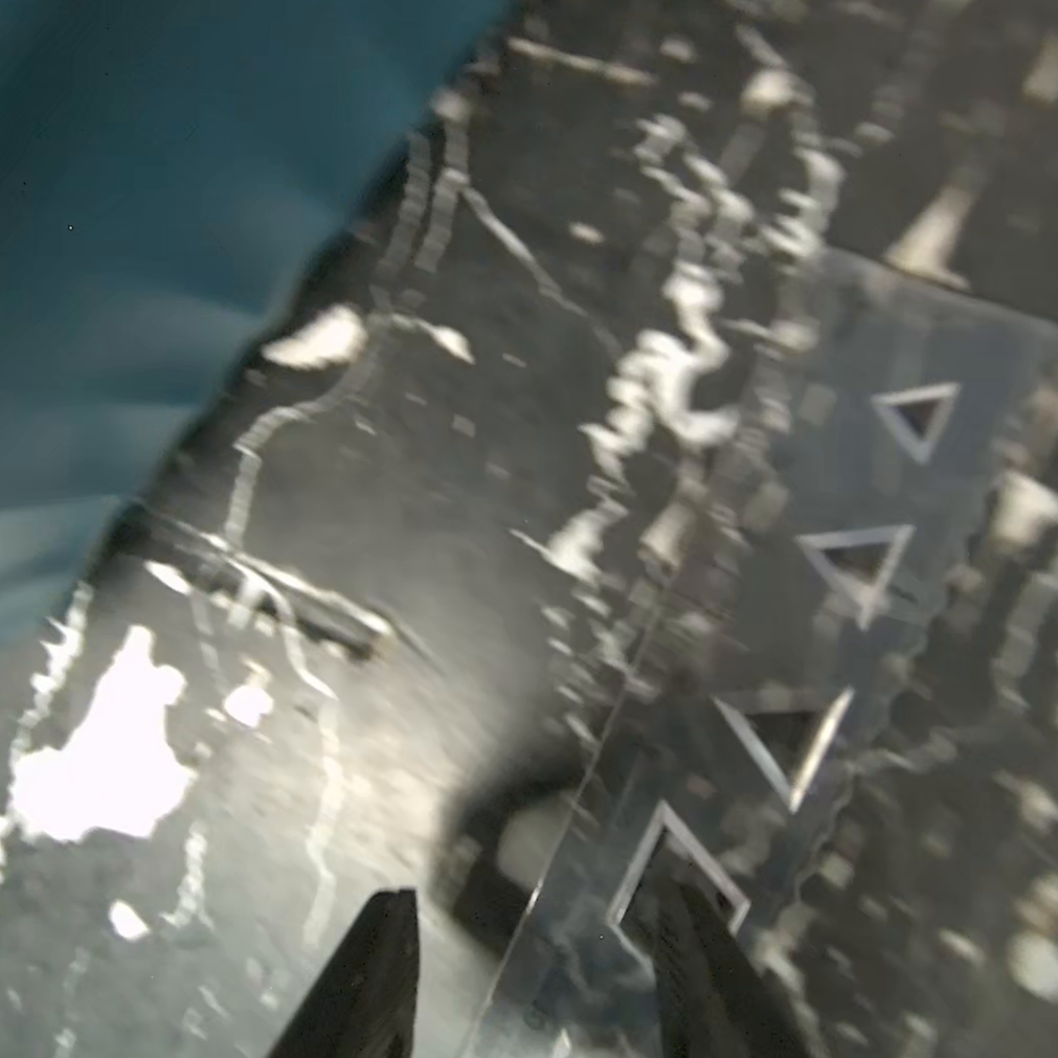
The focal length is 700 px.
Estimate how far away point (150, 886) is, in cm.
11.6
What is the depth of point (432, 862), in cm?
10.5
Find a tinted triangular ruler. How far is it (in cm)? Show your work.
Position in the image: (852, 557)
Edges: (829, 584), (907, 524)
Apparent span = √((907 - 829)² + (584 - 524)²) = 98 px
Real span ≈ 1.2 cm
Depth = focal length · real span / apparent span = 700 · 1.2 / 98 = 8.6 cm
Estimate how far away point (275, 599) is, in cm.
10.8
